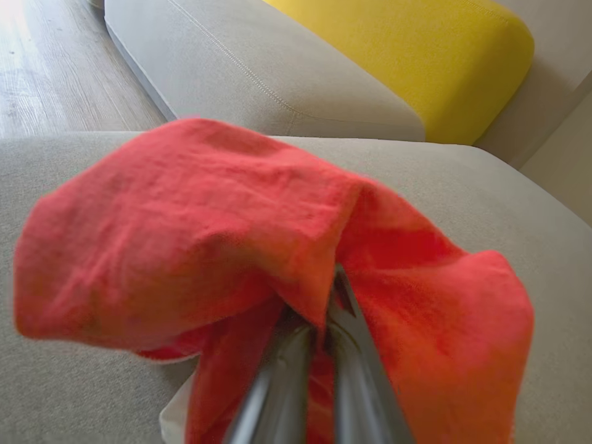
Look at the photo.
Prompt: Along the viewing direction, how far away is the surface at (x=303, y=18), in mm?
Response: 1195 mm.

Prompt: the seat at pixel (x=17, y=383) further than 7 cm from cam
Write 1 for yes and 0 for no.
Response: 1

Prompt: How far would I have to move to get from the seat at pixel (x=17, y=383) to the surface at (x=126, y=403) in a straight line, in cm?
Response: 4.8 cm.

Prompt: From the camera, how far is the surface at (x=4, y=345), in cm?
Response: 14.4 cm.

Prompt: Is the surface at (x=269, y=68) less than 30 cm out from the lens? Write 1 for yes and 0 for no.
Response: 0

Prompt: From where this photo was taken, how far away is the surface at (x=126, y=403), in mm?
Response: 134 mm.

